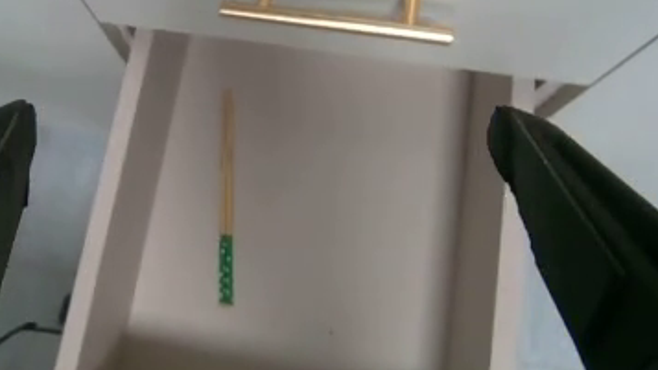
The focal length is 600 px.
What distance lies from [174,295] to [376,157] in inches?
10.33

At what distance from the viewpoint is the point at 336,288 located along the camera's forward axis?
643 millimetres

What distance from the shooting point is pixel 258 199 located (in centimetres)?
65.2

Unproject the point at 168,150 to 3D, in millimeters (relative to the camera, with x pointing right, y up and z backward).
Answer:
(-178, 38, -643)

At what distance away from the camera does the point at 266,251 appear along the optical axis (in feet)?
2.117

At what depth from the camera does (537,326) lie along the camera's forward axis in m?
1.016

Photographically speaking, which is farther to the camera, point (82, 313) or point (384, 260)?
point (384, 260)

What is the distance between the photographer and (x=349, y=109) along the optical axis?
2.160ft

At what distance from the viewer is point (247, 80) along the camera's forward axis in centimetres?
66.2

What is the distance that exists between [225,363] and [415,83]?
0.356m

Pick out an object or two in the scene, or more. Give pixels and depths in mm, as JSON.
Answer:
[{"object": "green-tipped chopstick", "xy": [225, 197], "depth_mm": 648}]

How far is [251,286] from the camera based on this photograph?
2.096 ft

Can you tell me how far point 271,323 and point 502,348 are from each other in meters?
0.230

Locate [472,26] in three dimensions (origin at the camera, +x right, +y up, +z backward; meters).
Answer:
(0.090, 0.102, -0.397)

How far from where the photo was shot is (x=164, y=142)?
24.76 inches

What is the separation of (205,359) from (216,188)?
179 mm

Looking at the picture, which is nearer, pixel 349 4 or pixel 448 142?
pixel 349 4

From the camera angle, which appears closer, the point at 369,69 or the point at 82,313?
the point at 82,313
